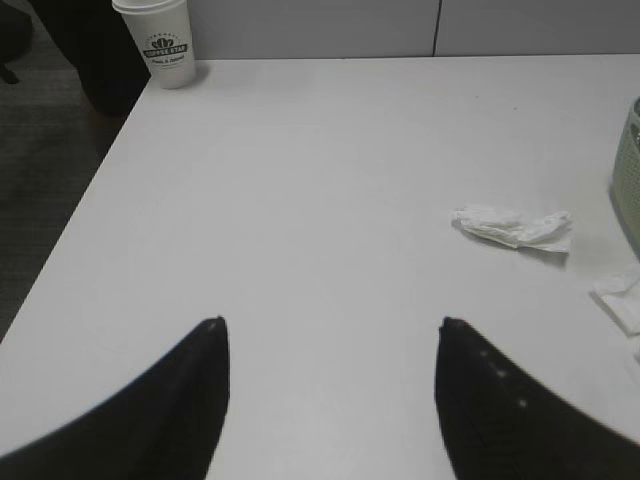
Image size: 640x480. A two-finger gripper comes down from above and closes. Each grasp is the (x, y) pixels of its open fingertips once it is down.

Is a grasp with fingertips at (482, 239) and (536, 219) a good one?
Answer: No

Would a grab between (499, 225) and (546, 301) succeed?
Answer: No

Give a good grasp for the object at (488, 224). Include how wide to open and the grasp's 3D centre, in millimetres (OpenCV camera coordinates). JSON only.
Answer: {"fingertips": [[501, 201], [543, 269]], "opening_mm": 87, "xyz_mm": [183, 7, 456]}

